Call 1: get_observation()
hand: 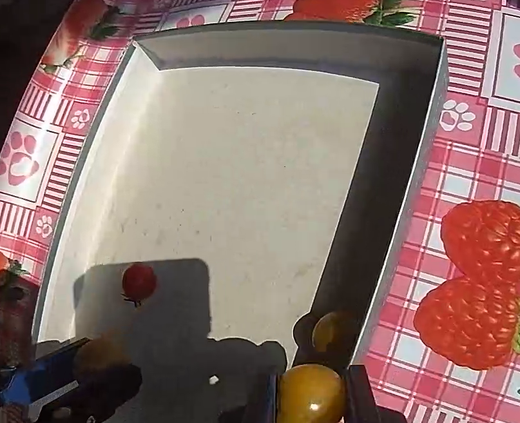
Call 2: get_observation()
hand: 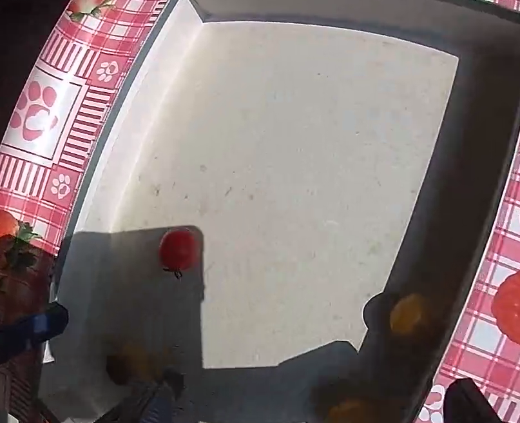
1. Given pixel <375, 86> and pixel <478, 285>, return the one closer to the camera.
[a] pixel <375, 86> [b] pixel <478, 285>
[b]
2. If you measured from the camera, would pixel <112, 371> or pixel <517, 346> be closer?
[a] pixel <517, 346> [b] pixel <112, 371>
[a]
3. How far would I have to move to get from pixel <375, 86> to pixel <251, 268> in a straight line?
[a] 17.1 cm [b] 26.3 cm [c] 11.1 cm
[c]
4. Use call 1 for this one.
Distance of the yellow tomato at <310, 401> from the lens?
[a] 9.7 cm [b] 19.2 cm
[a]
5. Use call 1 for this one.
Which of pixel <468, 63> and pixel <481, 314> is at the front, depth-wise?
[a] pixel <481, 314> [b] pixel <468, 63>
[a]
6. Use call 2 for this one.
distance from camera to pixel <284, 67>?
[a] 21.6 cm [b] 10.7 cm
[a]
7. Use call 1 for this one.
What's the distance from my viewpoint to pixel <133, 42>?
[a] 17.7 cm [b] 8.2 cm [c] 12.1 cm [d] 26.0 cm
[d]
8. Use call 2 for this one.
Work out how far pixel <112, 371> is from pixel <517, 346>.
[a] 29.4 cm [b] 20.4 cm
[b]
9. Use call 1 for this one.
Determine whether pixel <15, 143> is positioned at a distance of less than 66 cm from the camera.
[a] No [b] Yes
[b]
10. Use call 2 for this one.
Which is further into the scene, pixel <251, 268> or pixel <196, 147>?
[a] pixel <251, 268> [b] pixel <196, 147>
[b]
